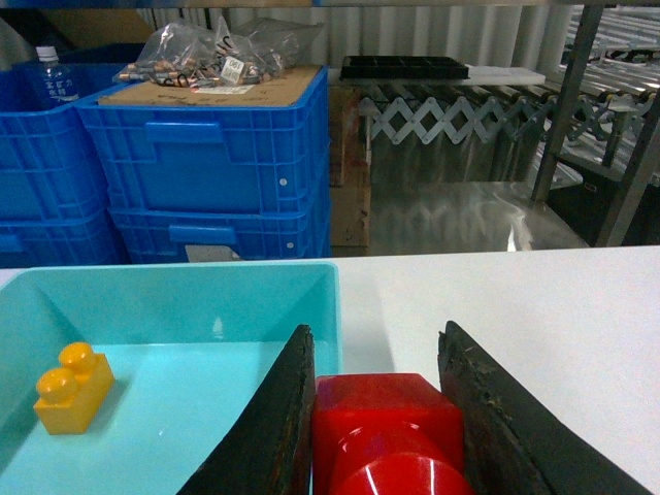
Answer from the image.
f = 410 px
(1) For this image, determine the depth of point (150,425). I need it in mm. Tell me briefly.
Solution: Seen from the camera, point (150,425) lies at a depth of 367 millimetres.
(2) What's the additional depth of the steel post at (566,98) compared with point (212,234)? I need it in mm. Tell me briefly.
Solution: The front-to-back separation from point (212,234) back to the steel post at (566,98) is 554 millimetres.
(3) how far point (150,425) from the steel post at (566,98)
I need it in mm. Tell me briefly.
Solution: Point (150,425) and the steel post at (566,98) are 1319 millimetres apart.
(4) Checking: how far is the red block at (387,427) from my camera right now? I need it in mm. Tell me briefly.
Solution: The range from the camera to the red block at (387,427) is 77 millimetres.
(5) How far is the red block at (387,427) located from point (212,234)? I need it in mm. Tell me briefly.
Solution: A string stretched from the red block at (387,427) to point (212,234) would measure 596 millimetres.
(6) From this vantage point, how far off is the expanding lattice conveyor at (464,114)? I need it in mm. Tell me briefly.
Solution: The expanding lattice conveyor at (464,114) lies at roughly 1461 millimetres from the camera.
